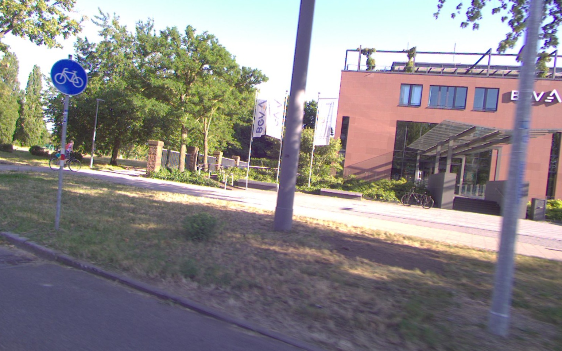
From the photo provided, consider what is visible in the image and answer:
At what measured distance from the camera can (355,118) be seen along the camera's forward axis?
39455 mm

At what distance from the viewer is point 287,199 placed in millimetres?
8161

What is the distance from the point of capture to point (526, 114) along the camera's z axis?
3.80 metres

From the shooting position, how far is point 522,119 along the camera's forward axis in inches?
151

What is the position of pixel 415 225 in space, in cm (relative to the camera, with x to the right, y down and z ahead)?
(468, 167, 1290)

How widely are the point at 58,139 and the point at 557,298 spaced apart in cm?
3068

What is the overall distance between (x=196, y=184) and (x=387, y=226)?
1187cm

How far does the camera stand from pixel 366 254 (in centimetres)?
688

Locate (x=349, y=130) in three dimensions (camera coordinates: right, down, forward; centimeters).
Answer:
(731, -468, 3954)

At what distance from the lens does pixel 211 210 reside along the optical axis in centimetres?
1046

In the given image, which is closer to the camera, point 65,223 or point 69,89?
point 69,89

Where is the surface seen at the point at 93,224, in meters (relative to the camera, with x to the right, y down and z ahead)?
(-3.71, 0.94, 6.88)

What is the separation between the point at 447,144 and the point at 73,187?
86.4ft

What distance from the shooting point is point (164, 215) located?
8644 millimetres

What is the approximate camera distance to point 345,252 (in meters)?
6.79

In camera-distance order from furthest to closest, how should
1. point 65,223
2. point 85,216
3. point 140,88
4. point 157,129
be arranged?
1. point 157,129
2. point 140,88
3. point 85,216
4. point 65,223

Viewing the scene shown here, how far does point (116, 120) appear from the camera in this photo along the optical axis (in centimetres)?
2690

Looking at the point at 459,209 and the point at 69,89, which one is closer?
the point at 69,89

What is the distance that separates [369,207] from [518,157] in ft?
46.0

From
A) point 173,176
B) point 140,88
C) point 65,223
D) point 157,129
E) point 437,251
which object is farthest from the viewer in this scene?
point 157,129

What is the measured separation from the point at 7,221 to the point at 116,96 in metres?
18.4

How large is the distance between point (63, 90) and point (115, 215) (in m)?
3.01

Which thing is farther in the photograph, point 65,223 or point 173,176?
point 173,176
